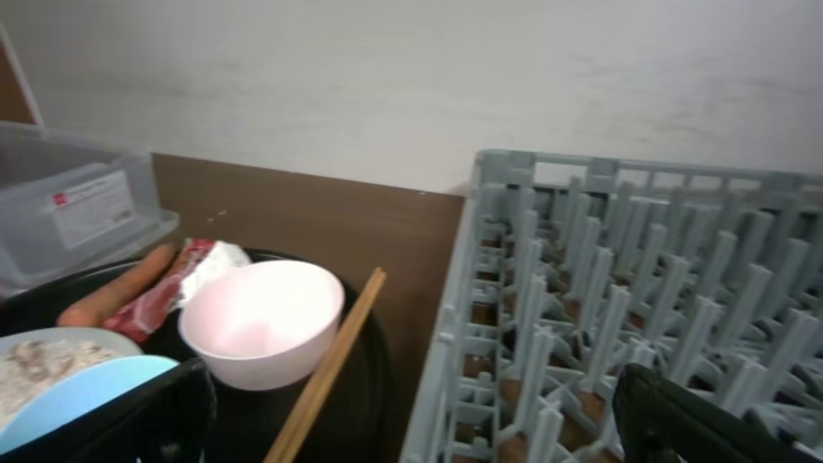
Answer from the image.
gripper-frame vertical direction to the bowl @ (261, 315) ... Down.
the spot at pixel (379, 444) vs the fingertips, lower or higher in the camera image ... Lower.
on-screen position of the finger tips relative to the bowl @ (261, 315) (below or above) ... Below.
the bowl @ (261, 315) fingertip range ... 11.9 in.
